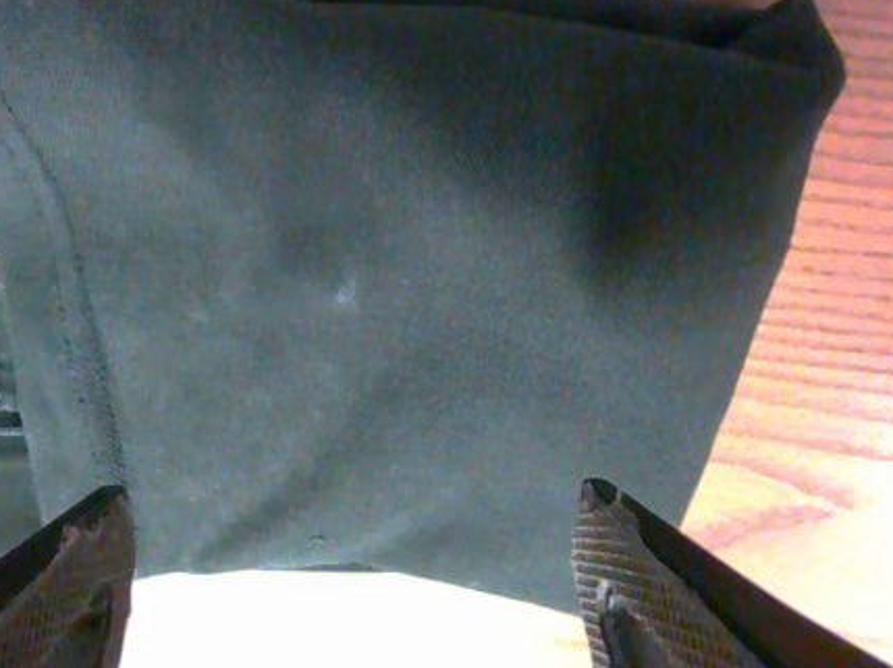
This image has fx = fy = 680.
Question: State the distance between the gripper fingertips and the black fabric at (325, 260).
Answer: 6.9 cm

